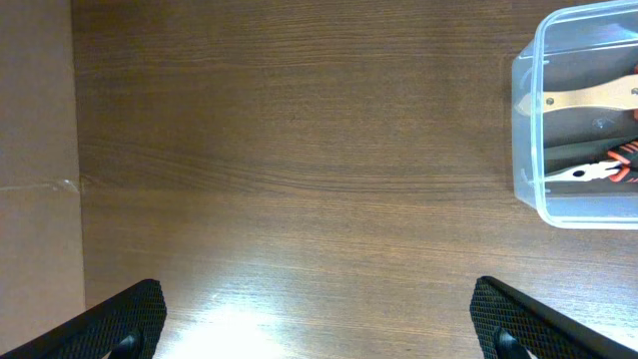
Compare the point at (291, 52) with the point at (489, 56): which one is closer to the camera?
[A] the point at (489, 56) [B] the point at (291, 52)

A

Which sits further from the lens, the point at (106, 261) or the point at (396, 76)?
[A] the point at (396, 76) [B] the point at (106, 261)

B

How far does the camera sit from the point at (121, 275)?
[A] 80.2 centimetres [B] 52.4 centimetres

B

How far away from the viewer does the point at (463, 221) sit?
[A] 39.1 centimetres [B] 20.8 centimetres [C] 11.0 centimetres [D] 5.9 centimetres

A

Can you tell how far the point at (131, 50) is from the camera?
[A] 49.1 centimetres [B] 25.2 centimetres

A

